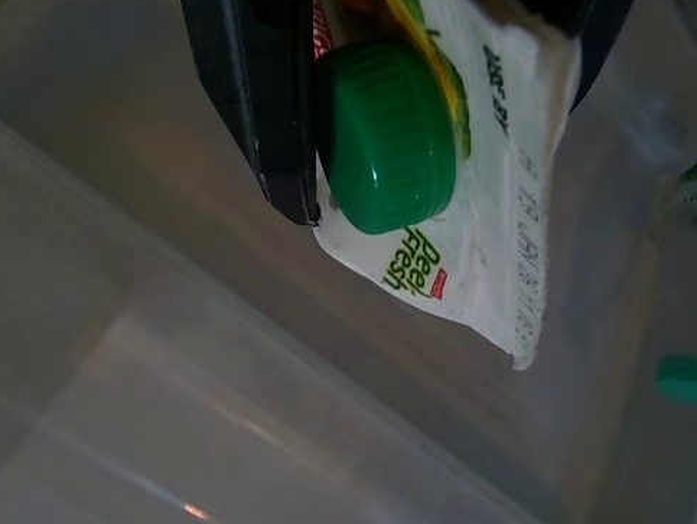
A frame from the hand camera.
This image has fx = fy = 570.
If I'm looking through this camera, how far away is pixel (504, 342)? 3.8 in
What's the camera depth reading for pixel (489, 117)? 2.7 in
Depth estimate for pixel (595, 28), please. 2.8 in
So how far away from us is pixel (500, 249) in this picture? 3.2 in
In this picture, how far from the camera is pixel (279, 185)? 3.5 in
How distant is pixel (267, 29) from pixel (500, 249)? 1.6 in
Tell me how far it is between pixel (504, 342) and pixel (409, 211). 1.2 in
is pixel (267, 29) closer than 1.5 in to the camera no
